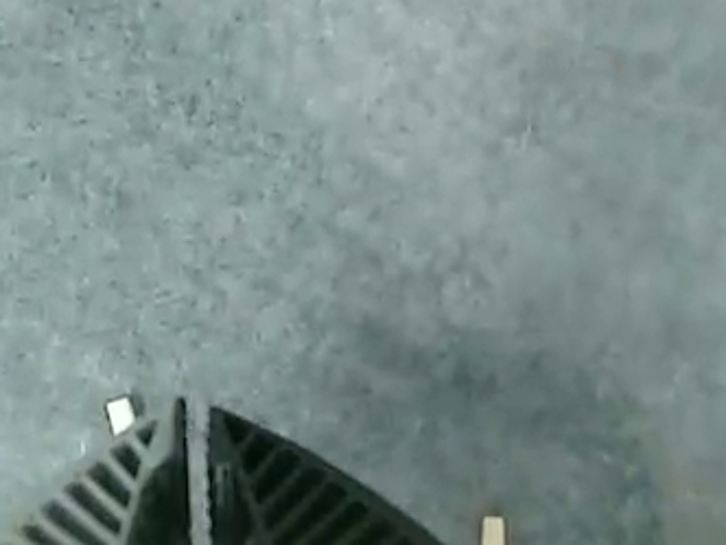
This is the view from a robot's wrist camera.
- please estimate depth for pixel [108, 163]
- Its depth is about 186mm.
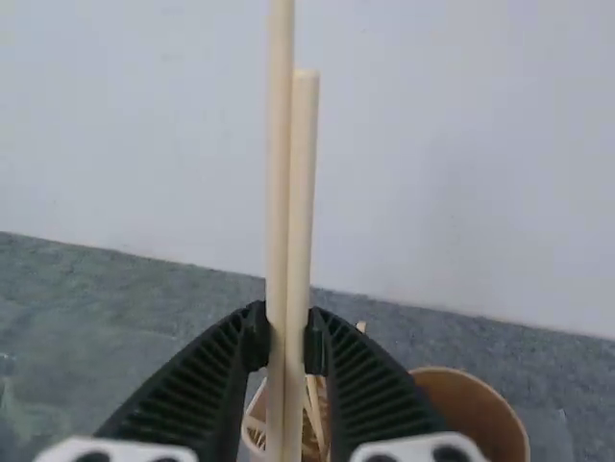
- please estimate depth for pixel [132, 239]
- Its depth is about 537mm.
